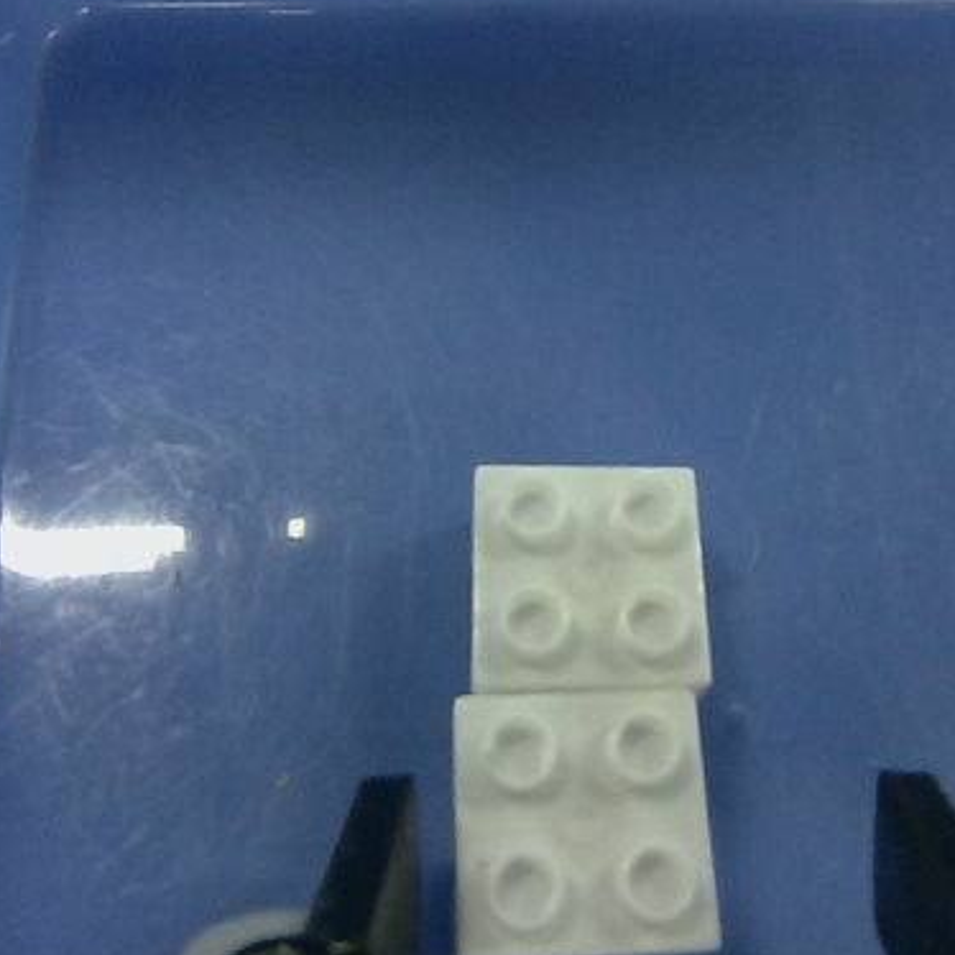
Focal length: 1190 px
Determine the left-right offset of the block located at (x=583, y=828) from the fingertips. (Unit: m) Format: JSON Use signs: + is right.
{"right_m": -0.008}

up/down in my cam frame to face the tray located at (x=271, y=167)
Format: JSON
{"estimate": "up"}

Can you confirm the tray located at (x=271, y=167) lies to the right of the end effector? Format: JSON
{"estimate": false}

How much approach distance remains between the fingertips and the tray located at (x=271, y=167) (m)? Format: JSON
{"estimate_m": 0.064}

